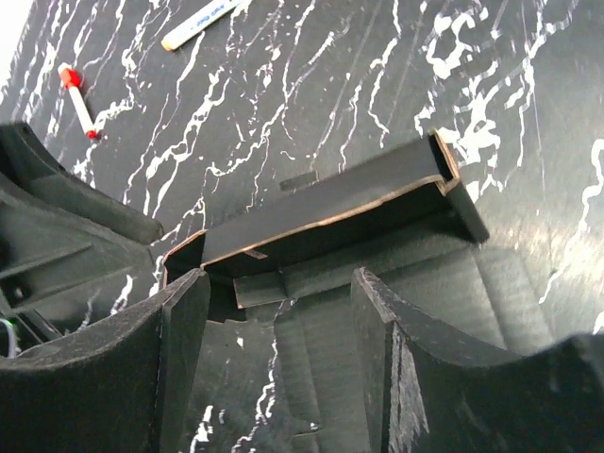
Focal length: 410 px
Ranking pixel column 202, row 42 and pixel column 83, row 61 by depth, the farther comes out as pixel column 83, row 61.
The picture puts pixel column 190, row 87 at a depth of 36.0 centimeters.
Pixel column 212, row 212 is at a depth of 32.2 centimeters.
Along the camera's viewing axis, pixel column 27, row 261 is 22.4 centimeters out.
Comparing pixel column 516, row 256 and pixel column 396, row 435, the more distant object is pixel column 516, row 256.
In the real scene, pixel column 83, row 61 and pixel column 202, row 42 are separated by 18.2 centimeters, point to point.
The real-world distance between pixel column 27, row 261 and pixel column 190, row 87 is approximately 20.4 centimeters.
Measured in 3D, the distance from pixel column 396, row 435 to pixel column 212, row 212 is 26.0 centimeters.
